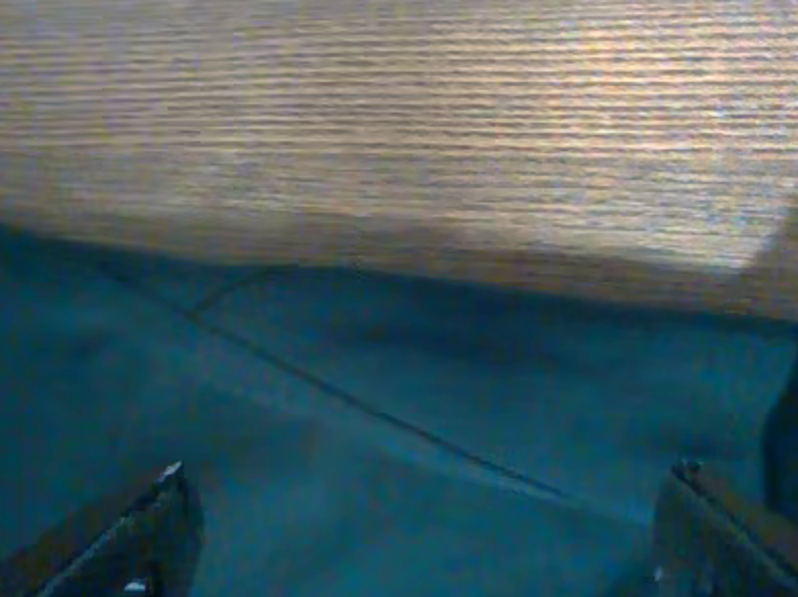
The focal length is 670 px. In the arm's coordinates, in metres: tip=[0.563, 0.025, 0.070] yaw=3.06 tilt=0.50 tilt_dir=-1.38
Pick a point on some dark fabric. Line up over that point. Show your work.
Dark fabric: pixel (426, 430)
Where the gripper would land: (464, 413)
Offset right in the image ≈ -0.010 m
Offset up in the image ≈ -0.005 m
Image right, in the arm's axes = (cos(yaw), sin(yaw)) = (cos(3.06), sin(3.06)) = (-0.997, 0.082)
Image up, in the arm's axes = (-sin(yaw), cos(yaw)) = (-0.082, -0.997)
Move = offset right · image right + offset up · image up = -0.010 · (-0.997, 0.082) + (-0.005) · (-0.082, -0.997) = (0.010, 0.004) m
New position = tip + move = (0.563, 0.025) + (0.010, 0.004) = (0.573, 0.029) m
Length of the move = √(0.010² + 0.004²) = 0.011 m
Lined up already (within 0.02 m)? 0.011 < 0.02, so yes
